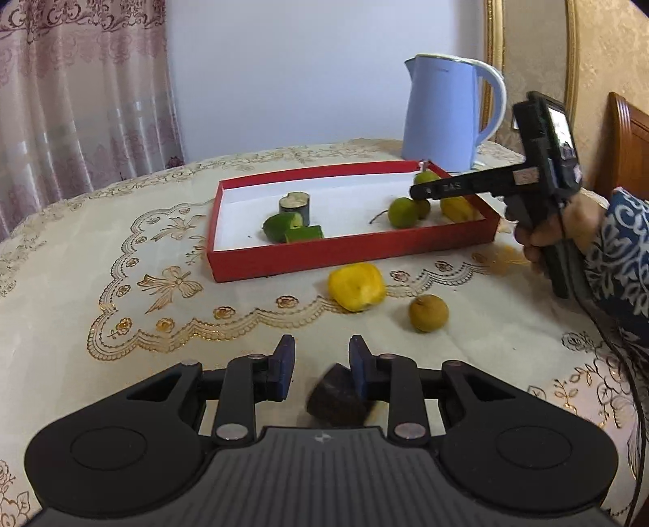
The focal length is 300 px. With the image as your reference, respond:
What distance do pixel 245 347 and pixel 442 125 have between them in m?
0.513

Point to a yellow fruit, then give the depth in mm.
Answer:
(356, 285), 237 mm

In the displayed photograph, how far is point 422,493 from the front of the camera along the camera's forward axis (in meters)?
0.042

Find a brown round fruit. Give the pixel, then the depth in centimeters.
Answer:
(427,313), 20.8 centimeters

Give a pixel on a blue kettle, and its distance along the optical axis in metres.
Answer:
(444, 111), 0.475 metres

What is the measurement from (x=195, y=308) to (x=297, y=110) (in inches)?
41.70

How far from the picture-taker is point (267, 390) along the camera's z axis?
10.1 centimetres

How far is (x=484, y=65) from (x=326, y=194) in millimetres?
409

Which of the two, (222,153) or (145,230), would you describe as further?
(222,153)

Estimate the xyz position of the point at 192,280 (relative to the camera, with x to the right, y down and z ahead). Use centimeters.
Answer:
(-12.4, 1.0, 27.3)

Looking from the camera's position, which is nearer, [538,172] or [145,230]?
[538,172]

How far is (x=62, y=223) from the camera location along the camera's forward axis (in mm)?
395

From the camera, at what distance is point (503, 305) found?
0.239 metres

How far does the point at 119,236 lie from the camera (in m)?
0.351

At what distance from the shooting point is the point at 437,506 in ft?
0.125

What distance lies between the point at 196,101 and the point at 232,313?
121.1cm

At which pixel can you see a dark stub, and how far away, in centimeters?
[294,204], 32.3 centimeters

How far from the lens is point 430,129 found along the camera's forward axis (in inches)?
19.84

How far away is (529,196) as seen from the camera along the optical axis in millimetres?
213

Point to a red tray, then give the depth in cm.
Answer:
(348,249), 27.7 cm

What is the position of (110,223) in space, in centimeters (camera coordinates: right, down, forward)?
(-32.6, -7.1, 38.3)

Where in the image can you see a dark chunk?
(338,399)

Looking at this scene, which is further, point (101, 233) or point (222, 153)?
point (222, 153)
